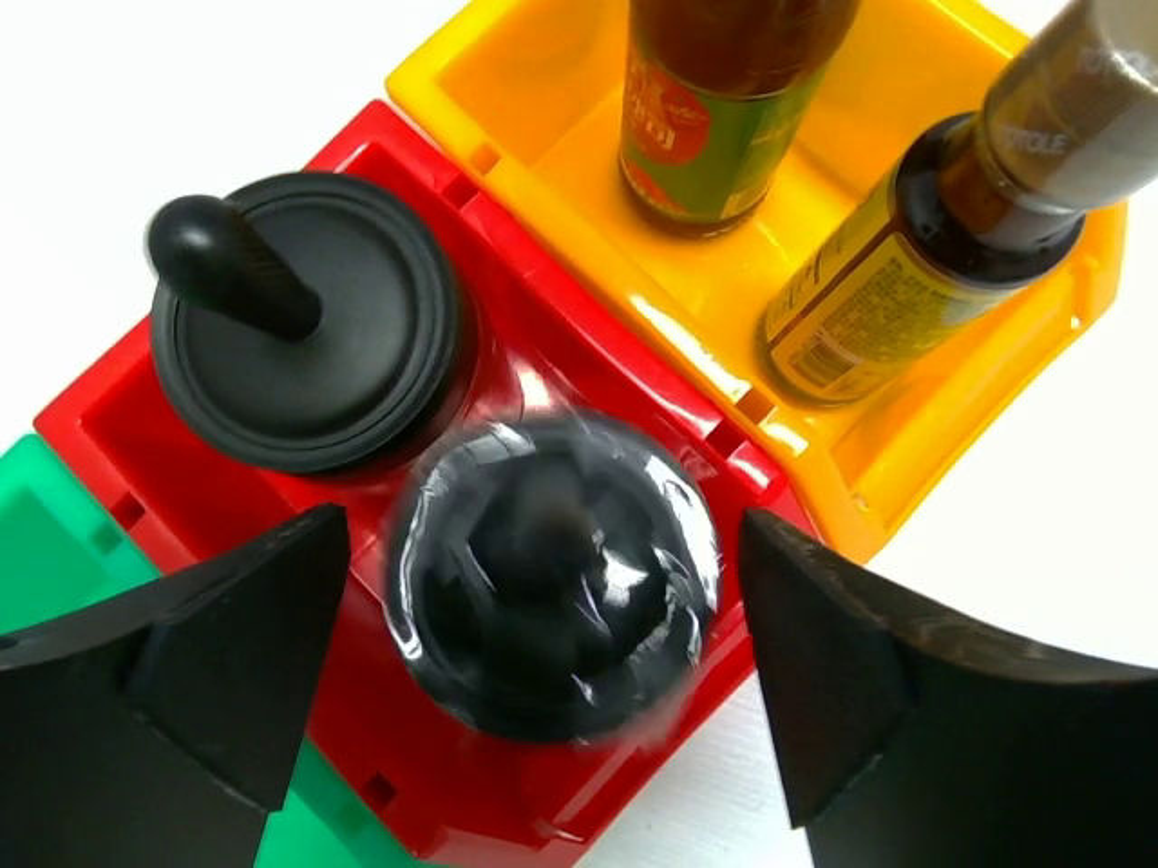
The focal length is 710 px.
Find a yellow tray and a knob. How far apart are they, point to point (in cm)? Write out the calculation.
Yellow tray: at (527, 93), depth ≈ 21.3 cm
Knob: at (299, 317), depth ≈ 12.5 cm
Difference across the image ≈ 9.0 cm
Depth difference = 21.3 − 12.5 = 8.8 cm
Total distance = √(difference across the image² + depth difference²) = √(9.0² + 8.8²) = 12.6 cm
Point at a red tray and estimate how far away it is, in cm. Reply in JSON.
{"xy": [607, 371], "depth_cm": 17.4}
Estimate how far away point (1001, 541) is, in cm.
23.4
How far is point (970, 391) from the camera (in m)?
0.197
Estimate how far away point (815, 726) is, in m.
0.102
